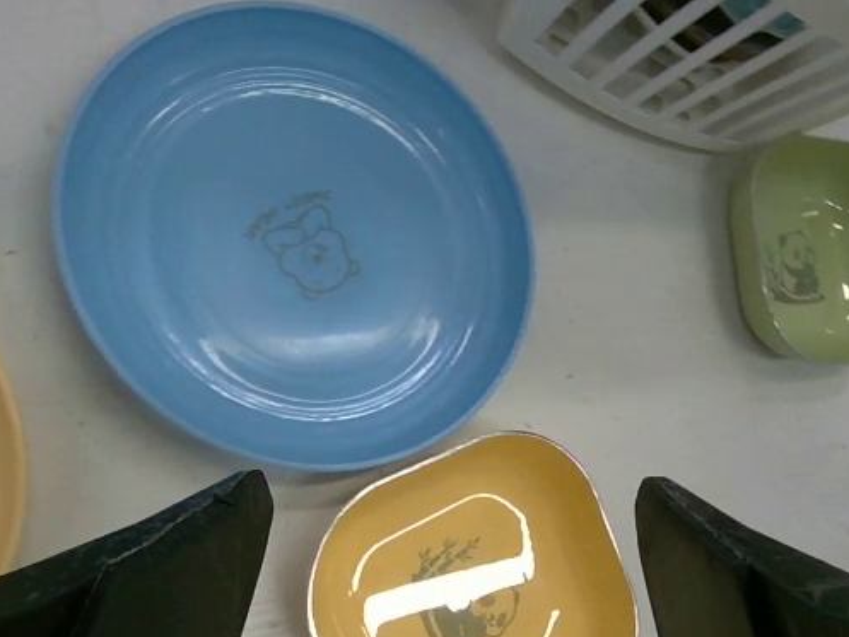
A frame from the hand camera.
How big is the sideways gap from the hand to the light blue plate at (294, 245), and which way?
left by 7.5 cm
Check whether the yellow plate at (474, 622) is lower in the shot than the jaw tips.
yep
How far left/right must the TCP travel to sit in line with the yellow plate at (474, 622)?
right by 0.5 cm
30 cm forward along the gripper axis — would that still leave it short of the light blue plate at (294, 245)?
nope
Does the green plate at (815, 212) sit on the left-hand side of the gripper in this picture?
nope
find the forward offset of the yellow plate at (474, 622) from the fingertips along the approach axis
4.4 cm
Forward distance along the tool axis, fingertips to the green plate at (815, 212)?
31.2 cm
